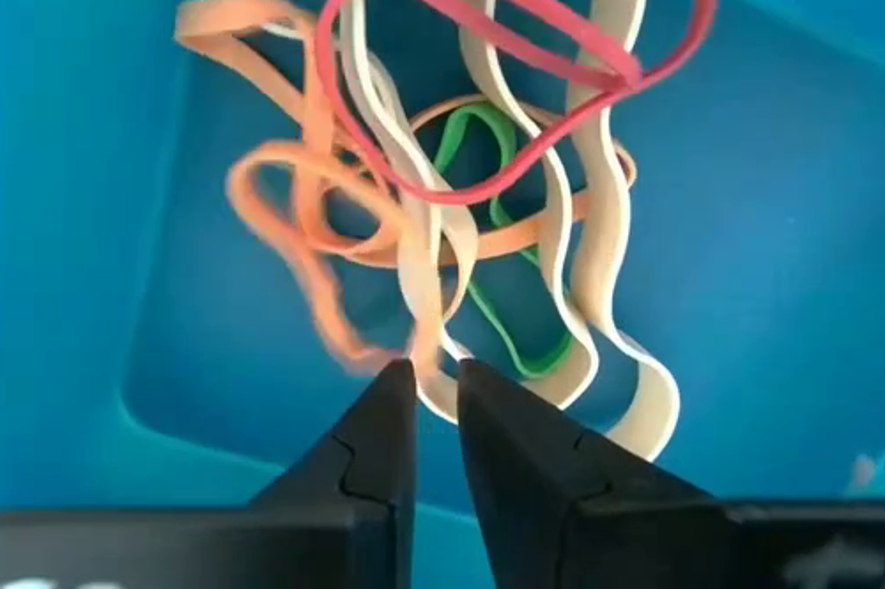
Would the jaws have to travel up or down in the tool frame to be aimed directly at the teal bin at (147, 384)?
Down
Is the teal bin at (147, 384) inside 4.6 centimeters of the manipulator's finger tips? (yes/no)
No
